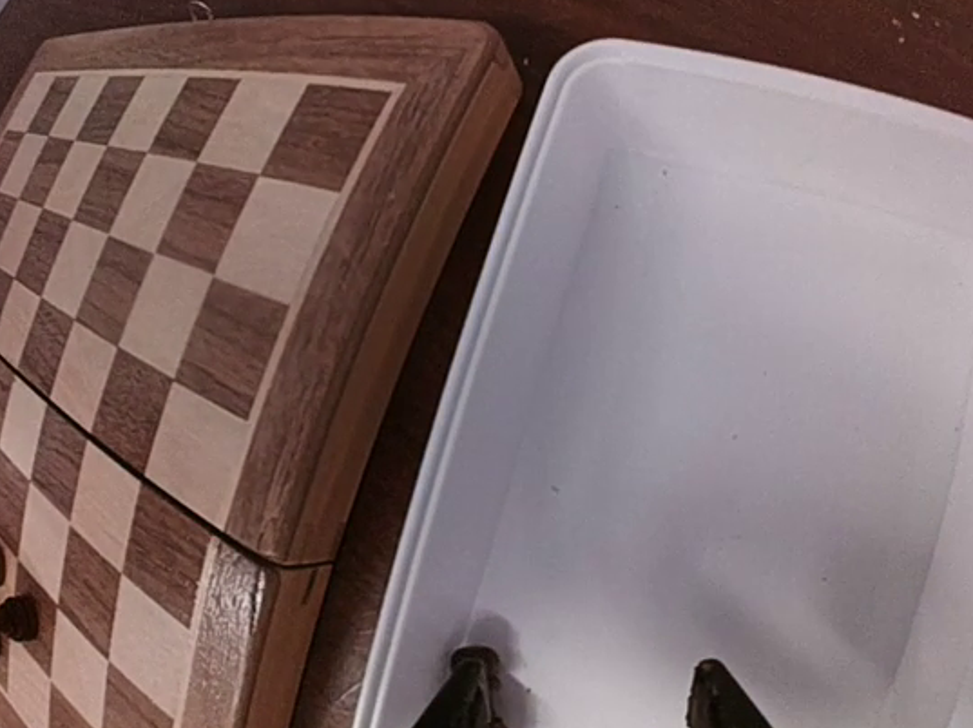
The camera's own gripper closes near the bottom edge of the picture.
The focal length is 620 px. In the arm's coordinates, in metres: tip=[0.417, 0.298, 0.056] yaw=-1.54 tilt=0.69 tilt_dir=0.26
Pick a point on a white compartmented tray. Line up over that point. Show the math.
White compartmented tray: pixel (794, 413)
Where the gripper would land: (620, 647)
Offset right in the picture: about 0.041 m
Offset up in the picture: about 0.051 m
Picture right, in the arm's axes = (cos(yaw), sin(yaw)) = (cos(-1.54), sin(-1.54)) = (0.031, -1.000)
Picture up, in the arm's axes = (-sin(yaw), cos(yaw)) = (1.000, 0.031)
Move = offset right * picture right + offset up * picture up = 0.041 * (0.031, -1.000) + 0.051 * (1.000, 0.031) = (0.052, -0.039) m
Target = tip + move = (0.417, 0.298) + (0.052, -0.039) = (0.469, 0.259) m
Length of the move = sqrt(0.052^2 + (-0.039)^2) = 0.065 m
Lined up before the move (within 0.02 m)? 0.065 >= 0.02, so no
